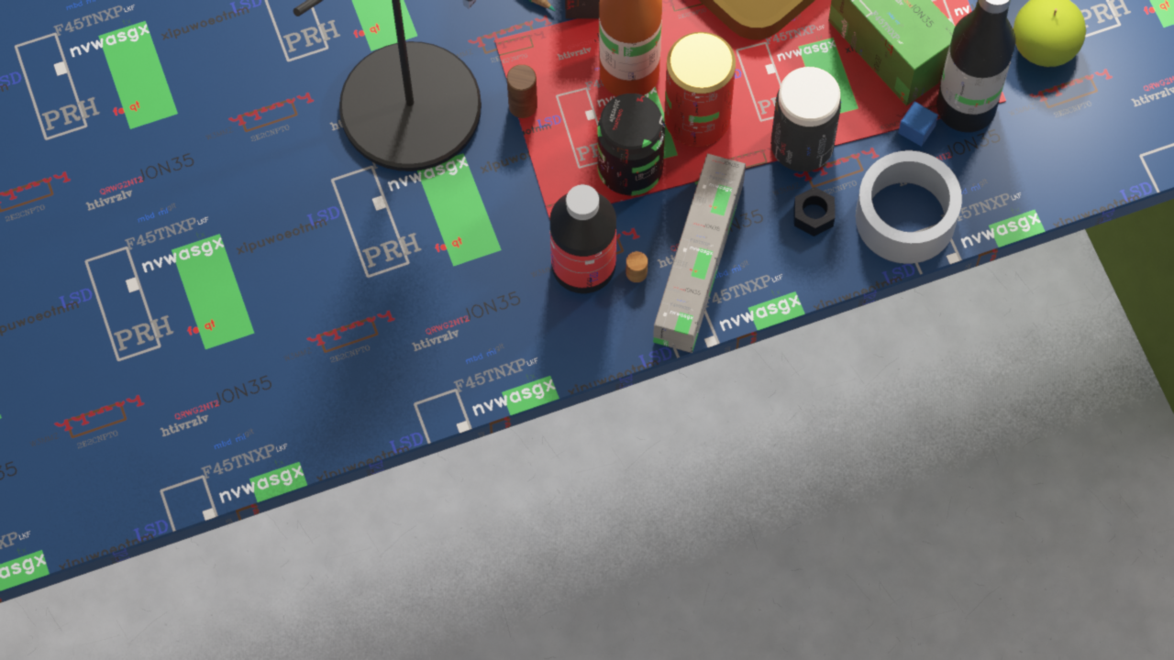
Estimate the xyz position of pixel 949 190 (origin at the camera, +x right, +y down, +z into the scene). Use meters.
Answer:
(0.349, -0.135, 2.696)

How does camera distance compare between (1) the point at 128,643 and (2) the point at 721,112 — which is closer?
(2) the point at 721,112

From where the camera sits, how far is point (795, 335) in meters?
3.627

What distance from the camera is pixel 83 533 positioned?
2.617 meters

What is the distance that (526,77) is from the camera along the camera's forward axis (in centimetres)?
272.8

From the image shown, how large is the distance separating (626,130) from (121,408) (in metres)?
0.548

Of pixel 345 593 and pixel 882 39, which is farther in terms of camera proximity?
pixel 345 593

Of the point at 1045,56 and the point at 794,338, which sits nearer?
the point at 1045,56

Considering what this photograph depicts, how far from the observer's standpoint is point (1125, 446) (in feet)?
11.701

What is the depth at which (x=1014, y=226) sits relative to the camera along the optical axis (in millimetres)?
2734

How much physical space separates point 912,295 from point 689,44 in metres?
1.054

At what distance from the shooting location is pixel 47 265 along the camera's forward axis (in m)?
2.723

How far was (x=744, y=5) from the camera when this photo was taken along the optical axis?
2.823 metres

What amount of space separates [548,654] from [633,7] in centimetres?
109.1

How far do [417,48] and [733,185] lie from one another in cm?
35.4

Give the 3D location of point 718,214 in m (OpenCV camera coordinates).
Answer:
(0.126, -0.111, 2.691)

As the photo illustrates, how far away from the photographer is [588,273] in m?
2.665
